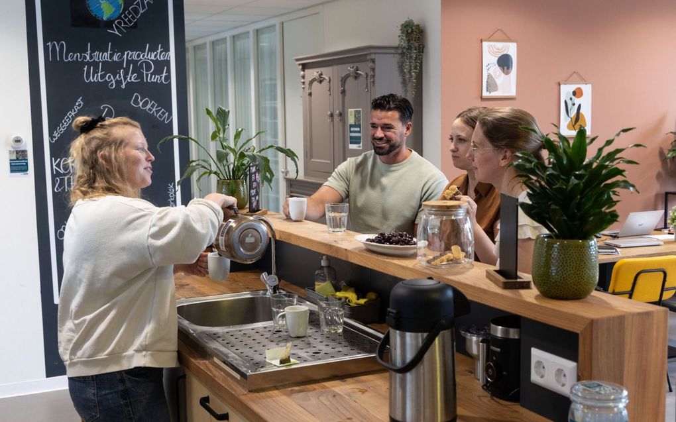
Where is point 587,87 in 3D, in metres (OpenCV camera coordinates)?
(2.26, -1.12, 6.62)

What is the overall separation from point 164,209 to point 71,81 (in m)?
2.57

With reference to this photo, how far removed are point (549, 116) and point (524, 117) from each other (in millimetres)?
4406

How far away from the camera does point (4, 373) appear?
436 centimetres

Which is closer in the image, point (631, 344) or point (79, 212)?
point (631, 344)

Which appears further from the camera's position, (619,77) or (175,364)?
(619,77)

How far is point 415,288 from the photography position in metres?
1.55

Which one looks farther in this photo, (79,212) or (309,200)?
(309,200)

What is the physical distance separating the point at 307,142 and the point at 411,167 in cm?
404

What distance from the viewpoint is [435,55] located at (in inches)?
238

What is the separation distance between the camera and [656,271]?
13.8ft

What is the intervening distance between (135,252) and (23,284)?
8.56ft

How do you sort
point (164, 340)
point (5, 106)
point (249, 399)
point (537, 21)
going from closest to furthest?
point (249, 399)
point (164, 340)
point (5, 106)
point (537, 21)

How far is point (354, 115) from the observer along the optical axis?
6.63 m

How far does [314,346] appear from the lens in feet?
7.24

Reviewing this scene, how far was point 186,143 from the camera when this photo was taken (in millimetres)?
4570

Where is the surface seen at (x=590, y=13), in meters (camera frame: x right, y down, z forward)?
(2.26, -1.77, 6.56)

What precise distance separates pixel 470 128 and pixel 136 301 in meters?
1.65

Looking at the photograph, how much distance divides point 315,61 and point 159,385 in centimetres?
532

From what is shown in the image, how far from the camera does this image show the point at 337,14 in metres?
7.55

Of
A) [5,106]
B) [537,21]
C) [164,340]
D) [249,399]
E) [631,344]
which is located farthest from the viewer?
[537,21]

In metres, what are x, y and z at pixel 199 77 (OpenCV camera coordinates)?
(-2.13, -2.06, 11.27)

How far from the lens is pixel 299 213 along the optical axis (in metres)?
3.09
